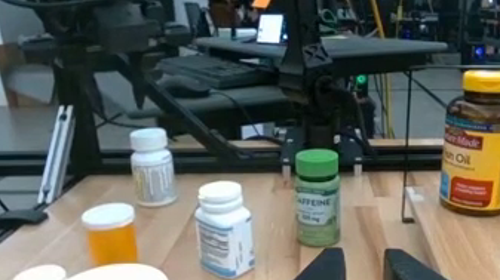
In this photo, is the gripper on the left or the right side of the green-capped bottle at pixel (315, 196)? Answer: right
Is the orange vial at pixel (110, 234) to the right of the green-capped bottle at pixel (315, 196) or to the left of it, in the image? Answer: left
